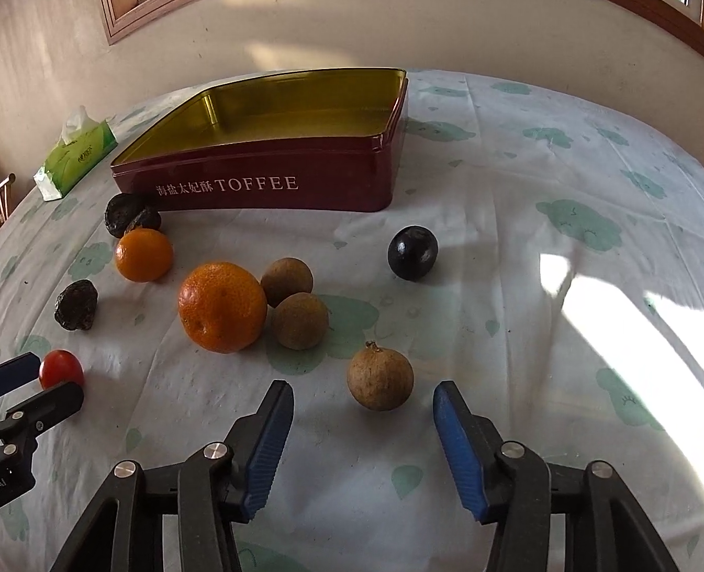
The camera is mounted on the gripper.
Measured from the camera, the surface at column 168, row 69 is 60.3 cm away.
The range from the camera to the surface at column 352, row 567 is 8.2 cm.
Depth comparison of the surface at column 246, row 366 and the surface at column 275, row 155: the farther is the surface at column 275, row 155.
From the lens, the surface at column 445, row 202 is about 19.5 cm away.
The distance between the camera and the surface at column 161, row 365 comes out to 14.2 cm.
distance from the surface at column 352, row 567 to the surface at column 445, row 202 is roughly 20.0 cm
